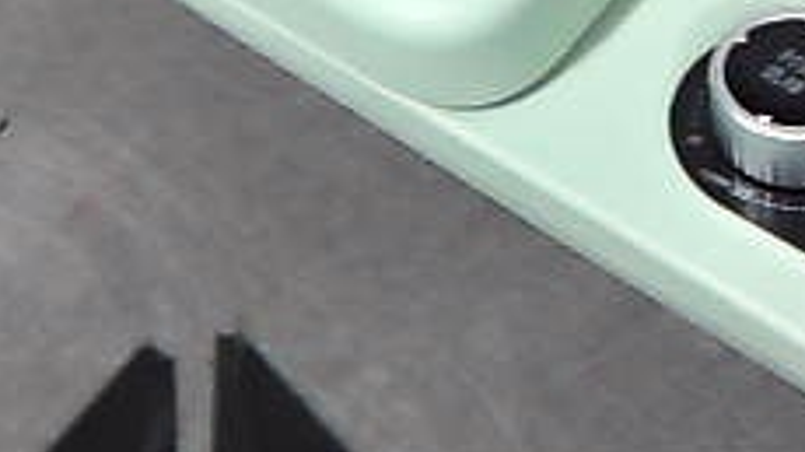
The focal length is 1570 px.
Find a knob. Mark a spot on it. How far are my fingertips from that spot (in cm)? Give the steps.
Where the fingertips would meet: at (198, 398), depth ~ 12.3 cm
Knob: at (792, 78), depth ~ 32.5 cm
Forward = object depth - fingertip depth = 32.5 - 12.3 = 20.2 cm
Right of the fingertips ~ 12.4 cm
Down from the fingertips ~ -1.7 cm
Straight-line distance = sqrt(forward**2 + right**2 + down**2) = sqrt(20.2**2 + 12.4**2 + (-1.7)**2) = 23.8 cm
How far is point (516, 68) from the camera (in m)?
0.358
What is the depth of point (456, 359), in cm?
39.2
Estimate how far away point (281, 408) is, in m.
0.109
